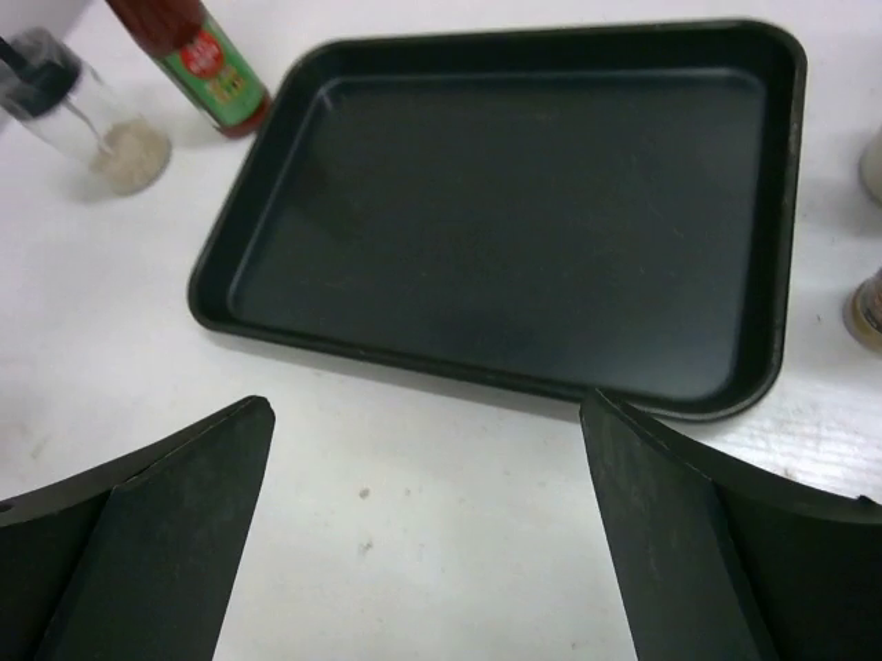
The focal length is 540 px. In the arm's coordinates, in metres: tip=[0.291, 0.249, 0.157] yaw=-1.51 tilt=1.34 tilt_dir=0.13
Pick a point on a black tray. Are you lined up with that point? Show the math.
Black tray: pixel (549, 214)
Where the gripper would land if it went straight down: (518, 490)
Error right in the image: about 0.031 m
Error up in the image: about 0.156 m
Image right, in the arm's axes = (cos(yaw), sin(yaw)) = (cos(-1.51), sin(-1.51)) = (0.061, -0.998)
Image up, in the arm's axes = (-sin(yaw), cos(yaw)) = (0.998, 0.061)
Move = error right * image right + error up * image up = 0.031 * (0.061, -0.998) + 0.156 * (0.998, 0.061) = (0.158, -0.021) m
Target = tip + move = (0.291, 0.249) + (0.158, -0.021) = (0.449, 0.228) m
Length of the move = sqrt(0.158^2 + (-0.021)^2) = 0.159 m
Lined up (within 0.02 m)? 0.159 >= 0.02, so no
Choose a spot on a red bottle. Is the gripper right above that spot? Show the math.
Red bottle: pixel (175, 30)
Where the gripper would land if it went straight down: (518, 490)
Error right in the image: about -0.185 m
Error up in the image: about 0.286 m
Image right, in the arm's axes = (cos(yaw), sin(yaw)) = (cos(-1.51), sin(-1.51)) = (0.061, -0.998)
Image up, in the arm's axes = (-sin(yaw), cos(yaw)) = (0.998, 0.061)
Move = error right * image right + error up * image up = -0.185 * (0.061, -0.998) + 0.286 * (0.998, 0.061) = (0.274, 0.202) m
Target = tip + move = (0.291, 0.249) + (0.274, 0.202) = (0.565, 0.451) m
Length of the move = sqrt(0.274^2 + 0.202^2) = 0.340 m
Lined up (within 0.02 m)? 0.340 >= 0.02, so no
